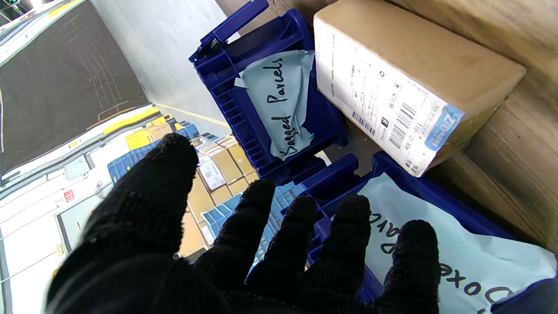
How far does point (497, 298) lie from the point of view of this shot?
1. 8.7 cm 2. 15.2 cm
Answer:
2
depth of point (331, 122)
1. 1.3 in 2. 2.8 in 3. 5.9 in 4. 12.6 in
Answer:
4
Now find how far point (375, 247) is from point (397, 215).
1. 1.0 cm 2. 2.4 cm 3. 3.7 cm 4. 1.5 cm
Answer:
3
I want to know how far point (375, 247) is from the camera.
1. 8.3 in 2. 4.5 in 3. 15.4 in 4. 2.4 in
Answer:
1
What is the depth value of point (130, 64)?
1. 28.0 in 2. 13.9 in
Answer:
1
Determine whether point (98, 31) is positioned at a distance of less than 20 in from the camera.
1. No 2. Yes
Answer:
1
